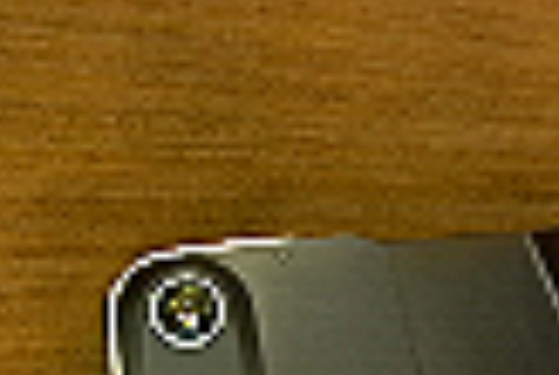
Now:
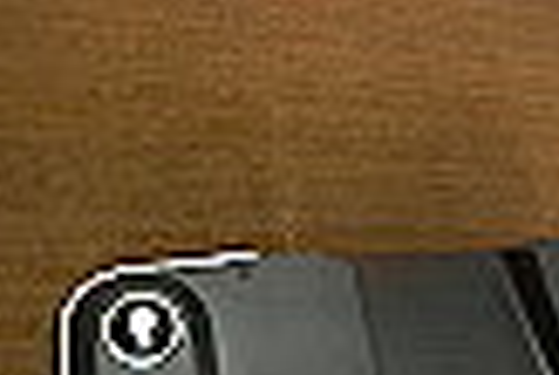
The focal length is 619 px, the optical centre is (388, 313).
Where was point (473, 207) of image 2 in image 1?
[503, 190]
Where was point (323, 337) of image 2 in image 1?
[362, 319]
